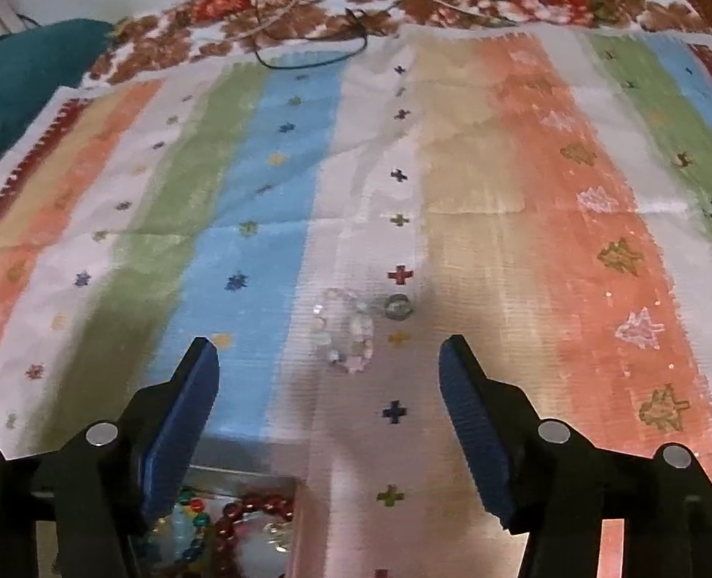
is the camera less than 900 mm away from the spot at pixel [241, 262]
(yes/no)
yes
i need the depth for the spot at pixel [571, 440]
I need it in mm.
75 mm
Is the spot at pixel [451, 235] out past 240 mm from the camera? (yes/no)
yes
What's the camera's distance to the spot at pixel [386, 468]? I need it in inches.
10.3 in
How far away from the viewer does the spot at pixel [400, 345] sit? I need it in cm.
31.5 cm
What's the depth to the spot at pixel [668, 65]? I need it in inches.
19.2 in
